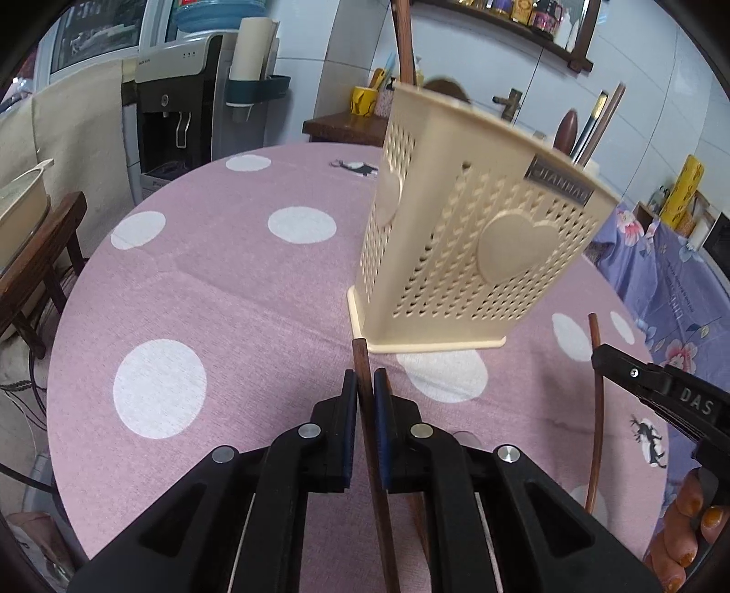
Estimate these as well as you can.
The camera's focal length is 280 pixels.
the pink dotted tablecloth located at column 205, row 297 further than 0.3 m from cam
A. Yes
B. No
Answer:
B. No
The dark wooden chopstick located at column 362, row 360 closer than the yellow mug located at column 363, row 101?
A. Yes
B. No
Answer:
A. Yes
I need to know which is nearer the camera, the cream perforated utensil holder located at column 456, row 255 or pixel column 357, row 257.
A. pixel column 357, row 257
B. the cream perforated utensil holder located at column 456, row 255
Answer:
B. the cream perforated utensil holder located at column 456, row 255
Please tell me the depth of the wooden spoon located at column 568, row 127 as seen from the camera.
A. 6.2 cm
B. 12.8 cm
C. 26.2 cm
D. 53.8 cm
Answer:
B. 12.8 cm
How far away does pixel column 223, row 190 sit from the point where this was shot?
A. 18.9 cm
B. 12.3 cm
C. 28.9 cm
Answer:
C. 28.9 cm
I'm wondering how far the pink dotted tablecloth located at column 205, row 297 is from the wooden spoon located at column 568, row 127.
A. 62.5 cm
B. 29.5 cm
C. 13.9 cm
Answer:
B. 29.5 cm
